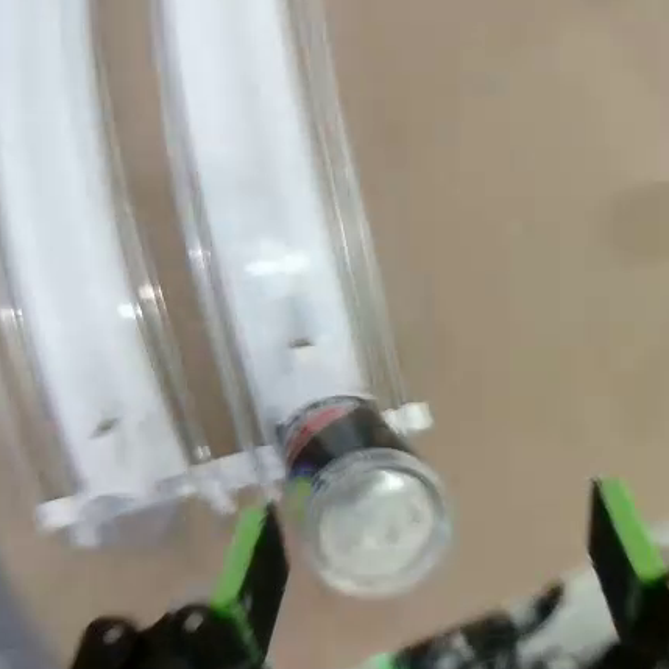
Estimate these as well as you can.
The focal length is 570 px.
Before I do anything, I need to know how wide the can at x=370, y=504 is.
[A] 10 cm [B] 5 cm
B

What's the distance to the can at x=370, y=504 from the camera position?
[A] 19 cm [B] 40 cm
A

